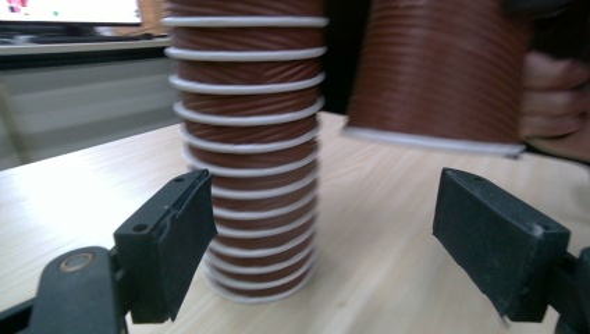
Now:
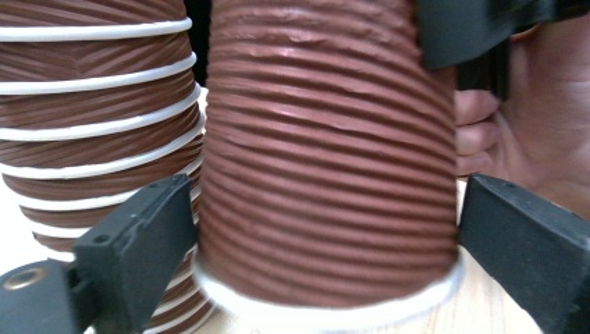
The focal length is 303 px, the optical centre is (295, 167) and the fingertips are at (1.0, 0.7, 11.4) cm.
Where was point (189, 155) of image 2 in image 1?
[310, 147]
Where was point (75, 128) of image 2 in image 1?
[251, 118]
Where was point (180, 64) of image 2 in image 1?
[315, 79]
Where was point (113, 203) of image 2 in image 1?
[262, 175]
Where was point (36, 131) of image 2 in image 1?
[229, 118]
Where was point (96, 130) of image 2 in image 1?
[262, 120]
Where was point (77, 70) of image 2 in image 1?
[262, 79]
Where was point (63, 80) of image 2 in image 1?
[253, 85]
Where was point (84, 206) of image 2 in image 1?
[244, 175]
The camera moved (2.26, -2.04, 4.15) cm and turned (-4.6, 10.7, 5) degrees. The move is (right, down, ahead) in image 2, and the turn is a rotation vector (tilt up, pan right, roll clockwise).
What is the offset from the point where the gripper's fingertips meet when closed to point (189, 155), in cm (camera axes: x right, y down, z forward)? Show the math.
In image 1: (310, 147)
Lens distortion: small
With the camera's turn undone = (310, 147) rotated by (4.6, -10.7, -5) degrees = (250, 123)
Disparity in x = 250 - 189 = 61 px
Pixels from centre = 250 - 295 = -45 px
Depth = (focal length * move right - pixels from centre * move ahead) / disparity = (303 * 2.26 - (-45) * 4.15) / 61 = (684.78 - (-186.75)) / 61 = 871.53 / 61 = 14.3 cm
Right of the camera = (x - centre x) * depth / focal length = (189 - 295) * 14.3 / 303 = -5.0 cm
Down from the camera = (y - centre y) * depth / focal length = (155 - 167) * 14.3 / 303 = -0.6 cm
From the fingertips = (right, down, depth) - fingertips = (-5.0, -0.6, 14.3) - (1.0, 0.7, 11.4) = (-6.0, -1.3, 2.9) cm
Would the fingertips close on that exact spot? no
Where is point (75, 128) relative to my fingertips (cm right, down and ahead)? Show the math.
In image 1: (251, 118)
Lens distortion: small
With the camera's turn undone = (251, 118) rotated by (4.6, -10.7, -5) degrees = (184, 96)
Disparity in x = 184 - 75 = 109 px
Pixels from centre = 184 - 295 = -111 px
Depth = (focal length * move right - pixels from centre * move ahead) / disparity = (303 * 2.26 - (-111) * 4.15) / 109 = (684.78 - (-460.65)) / 109 = 1145.43 / 109 = 10.5 cm
Right of the camera = (x - centre x) * depth / focal length = (75 - 295) * 10.5 / 303 = -7.6 cm
Down from the camera = (y - centre y) * depth / focal length = (128 - 167) * 10.5 / 303 = -1.4 cm
From the fingertips = (right, down, depth) - fingertips = (-7.6, -1.4, 10.5) - (1.0, 0.7, 11.4) = (-8.6, -2.1, -0.9) cm
Would the fingertips close on that exact spot? no
